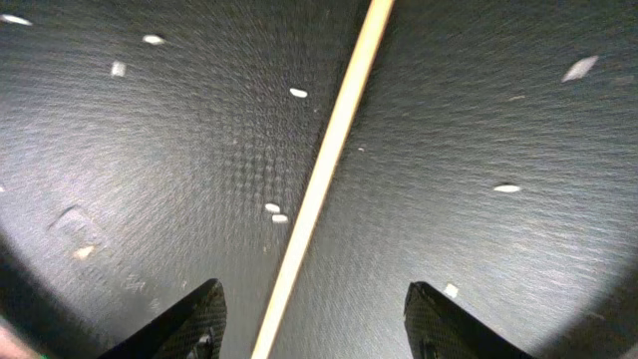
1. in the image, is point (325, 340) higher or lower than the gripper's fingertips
Lower.
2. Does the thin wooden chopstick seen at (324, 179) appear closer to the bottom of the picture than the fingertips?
No.
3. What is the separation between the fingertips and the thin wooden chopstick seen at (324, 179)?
6.0 centimeters.
